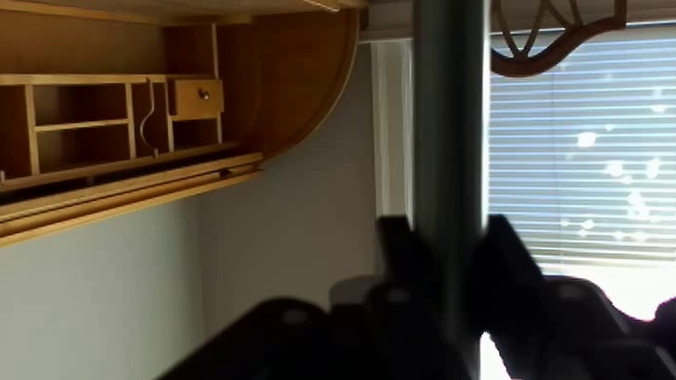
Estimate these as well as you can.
From the camera's viewpoint, the farther of the stem at (453, 26) and the spot at (309, 24) is the spot at (309, 24).
Between the spot at (202, 227) and the spot at (592, 301), the lens is nearest to the spot at (592, 301).
Straight-line distance, the spot at (443, 346) to the stem at (453, 26): 7.0 cm.
Out of the spot at (443, 346) and the spot at (123, 194), closest to the camera is the spot at (443, 346).
The distance of the spot at (309, 24) from the spot at (202, 227) is about 64.7 cm.
As far as I can tell, the spot at (161, 244) is 183.3 cm from the camera.
The camera is separated from the spot at (435, 116) by 15.2 cm.
